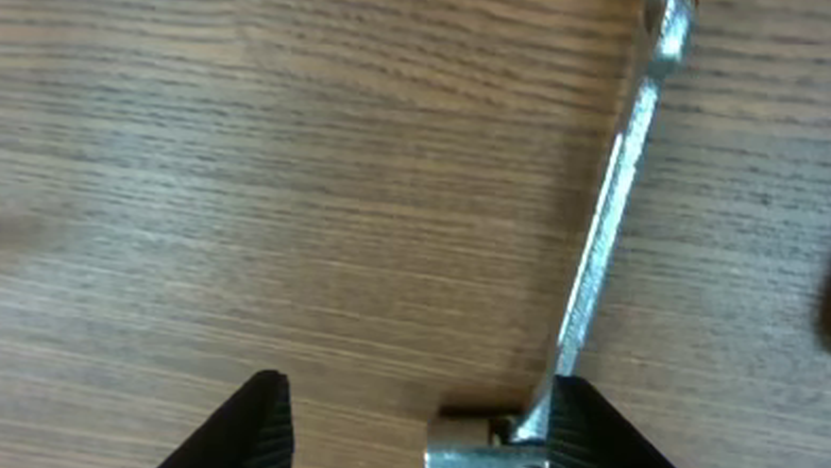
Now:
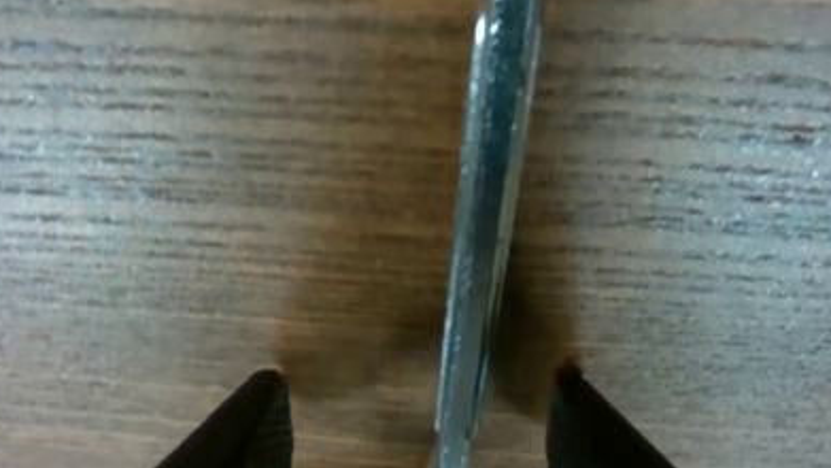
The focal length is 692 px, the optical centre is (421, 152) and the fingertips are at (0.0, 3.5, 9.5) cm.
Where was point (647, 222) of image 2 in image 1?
[681, 238]
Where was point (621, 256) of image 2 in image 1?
[666, 257]
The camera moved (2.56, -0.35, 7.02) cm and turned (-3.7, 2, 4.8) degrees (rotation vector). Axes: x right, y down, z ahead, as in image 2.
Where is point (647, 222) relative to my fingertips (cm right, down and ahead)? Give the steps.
Match in image 1: (681, 238)
Lens distortion: small
Corrected for the turn = (681, 238) rotated by (3.7, -2, -4.8) degrees = (657, 172)
Disparity in y = 172 − 222 = -50 px
Pixels from centre = 172 − 152 = 20 px
Depth = (focal length × move down − pixels from centre × move ahead) ÷ disparity = (692 × (-0.35) − 20 × 7.02) ÷ (-50) = (-242.2 − 140.4) ÷ (-50) = -382.6 ÷ (-50) = 7.7 cm
Right of the camera = (x − centre x) × depth ÷ focal length = (647 − 421) × 7.7 ÷ 692 = 2.5 cm
Down from the camera = (y − centre y) × depth ÷ focal length = (222 − 152) × 7.7 ÷ 692 = 0.8 cm
Offset = (right, down, depth) − fingertips = (2.5, 0.8, 7.7) − (0.0, 3.5, 9.5) = (2.5, -2.7, -1.8) cm
Between the fingers? no
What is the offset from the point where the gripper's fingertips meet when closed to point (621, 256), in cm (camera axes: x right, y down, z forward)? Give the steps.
Match in image 1: (666, 257)
Lens distortion: small
Corrected for the turn = (666, 257) rotated by (3.7, -2, -4.8) degrees = (644, 191)
Disparity in y = 191 − 256 = -65 px
Pixels from centre = 191 − 152 = 39 px
Depth = (focal length × move down − pixels from centre × move ahead) ÷ disparity = (692 × (-0.35) − 39 × 7.02) ÷ (-65) = (-242.2 − 273.78) ÷ (-65) = -515.98 ÷ (-65) = 7.9 cm
Right of the camera = (x − centre x) × depth ÷ focal length = (621 − 421) × 7.9 ÷ 692 = 2.3 cm
Down from the camera = (y − centre y) × depth ÷ focal length = (256 − 152) × 7.9 ÷ 692 = 1.2 cm
Offset = (right, down, depth) − fingertips = (2.3, 1.2, 7.9) − (0.0, 3.5, 9.5) = (2.3, -2.3, -1.6) cm
Between the fingers? no
